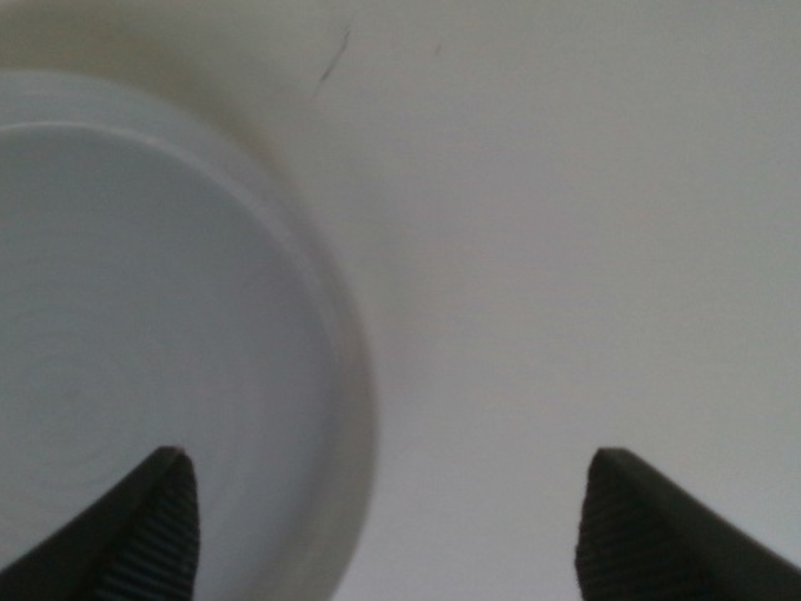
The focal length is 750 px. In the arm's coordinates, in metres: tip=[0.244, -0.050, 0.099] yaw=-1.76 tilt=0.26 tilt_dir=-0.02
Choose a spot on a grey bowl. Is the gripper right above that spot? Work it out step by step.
Grey bowl: at (49, 349)
Spot straight below the gripper: (385, 391)
Error right in the image ≈ -0.092 m
Error up in the image ≈ 0.012 m
Image right, in the arm's axes = (cos(yaw), sin(yaw)) = (cos(-1.76), sin(-1.76)) = (-0.188, -0.982)
Image up, in the arm's axes = (-sin(yaw), cos(yaw)) = (0.982, -0.188)
Move = error right * image right + error up * image up = -0.092 * (-0.188, -0.982) + 0.012 * (0.982, -0.188) = (0.029, 0.088) m
Target = tip + move = (0.244, -0.050) + (0.029, 0.088) = (0.273, 0.038) m
Length of the move = sqrt(0.029^2 + 0.088^2) = 0.093 m
Lined up (within 0.02 m)? 0.093 >= 0.02, so no
